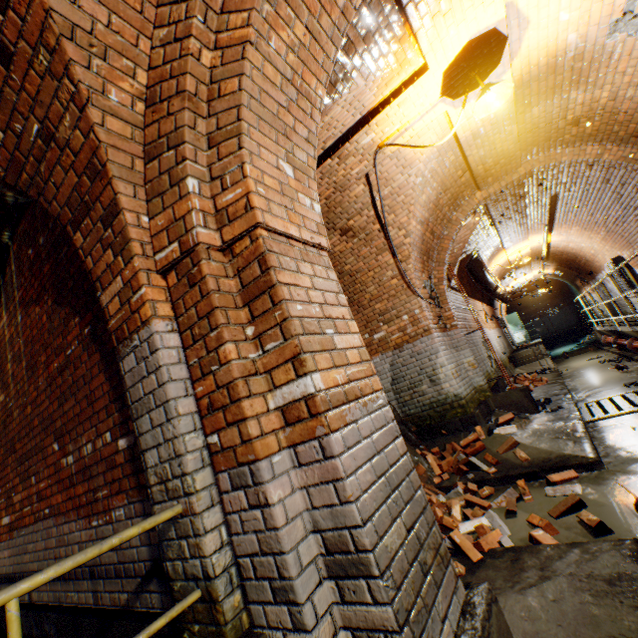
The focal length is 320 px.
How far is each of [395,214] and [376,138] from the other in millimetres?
1635

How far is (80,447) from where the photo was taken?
274 cm

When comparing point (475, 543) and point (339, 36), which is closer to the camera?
point (339, 36)

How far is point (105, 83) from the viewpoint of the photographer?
1817 mm

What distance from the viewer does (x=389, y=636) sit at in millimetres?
1222

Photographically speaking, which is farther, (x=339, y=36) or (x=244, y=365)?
(x=339, y=36)

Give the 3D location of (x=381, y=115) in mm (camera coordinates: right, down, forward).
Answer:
(771, -2521, 3945)

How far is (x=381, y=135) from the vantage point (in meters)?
4.26

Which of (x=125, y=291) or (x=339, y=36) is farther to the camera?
(x=339, y=36)

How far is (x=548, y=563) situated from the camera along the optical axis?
2.29m

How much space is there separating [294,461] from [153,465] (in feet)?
2.73

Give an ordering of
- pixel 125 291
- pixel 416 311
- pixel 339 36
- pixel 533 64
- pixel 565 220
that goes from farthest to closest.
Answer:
pixel 565 220 > pixel 416 311 > pixel 533 64 > pixel 339 36 > pixel 125 291

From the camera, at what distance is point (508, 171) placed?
6.43m

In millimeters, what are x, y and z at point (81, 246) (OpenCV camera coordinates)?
(-1566, -476, 2102)

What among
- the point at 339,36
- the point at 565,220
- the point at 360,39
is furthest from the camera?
the point at 565,220

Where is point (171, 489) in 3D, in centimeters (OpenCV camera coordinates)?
(-75, 87, 163)

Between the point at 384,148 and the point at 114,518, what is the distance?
5.08 metres

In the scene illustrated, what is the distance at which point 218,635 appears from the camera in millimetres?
1415

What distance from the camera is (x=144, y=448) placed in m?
1.79

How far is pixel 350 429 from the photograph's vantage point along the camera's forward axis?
59.6 inches

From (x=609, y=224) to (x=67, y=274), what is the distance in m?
12.3

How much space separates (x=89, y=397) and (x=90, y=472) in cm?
61

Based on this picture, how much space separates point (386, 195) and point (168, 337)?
15.5ft
